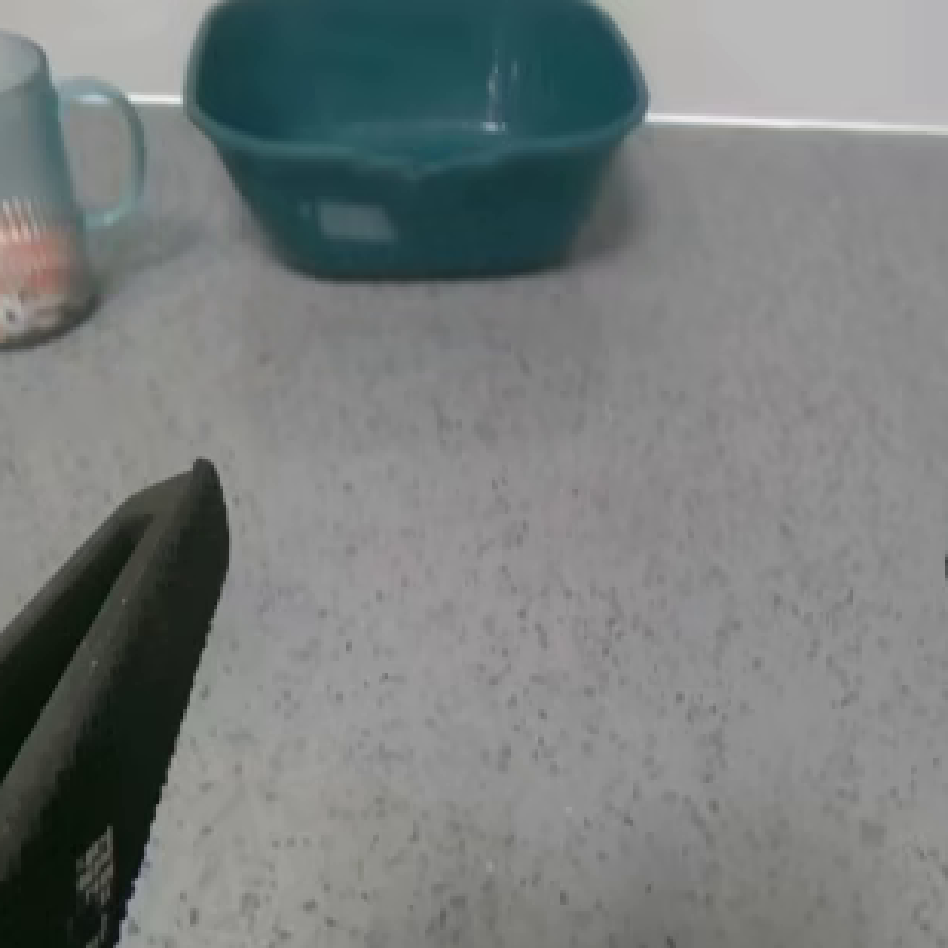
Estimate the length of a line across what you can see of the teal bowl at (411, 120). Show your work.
Real size ≈ 17.2 cm
Edge pixels: (212, 139), (622, 139)
Size in the image = 622 − 212 = 410 px
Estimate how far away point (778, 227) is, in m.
0.538
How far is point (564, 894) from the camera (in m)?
0.276
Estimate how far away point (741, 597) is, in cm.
35.3
